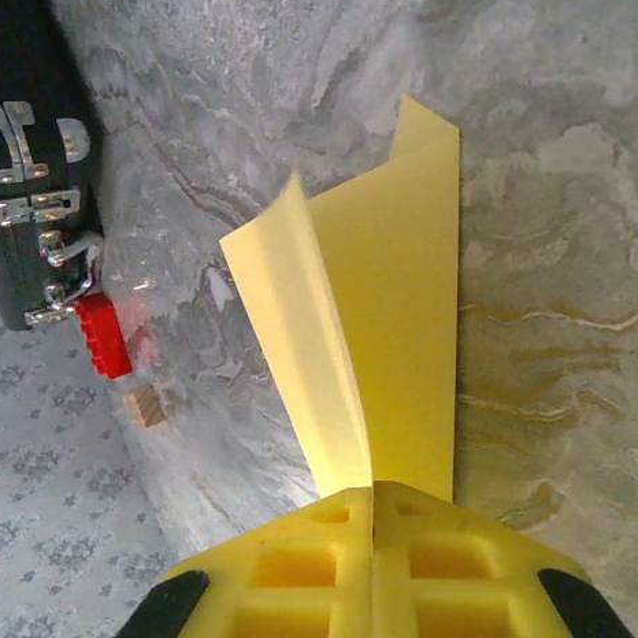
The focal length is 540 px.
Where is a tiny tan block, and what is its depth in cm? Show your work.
Position in the image: (141, 401)
Edge pixels: (135, 387), (152, 426)
Span in pixels = sqrt((152 - 135)^2 + (426 - 387)^2) = 43 px
True span ≈ 3.1 cm
Depth = focal length * true span / span in pixels = 540 * 3.1 / 43 = 38.9 cm
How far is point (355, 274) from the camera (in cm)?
11.4
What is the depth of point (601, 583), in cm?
10.3
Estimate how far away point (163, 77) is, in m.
0.191
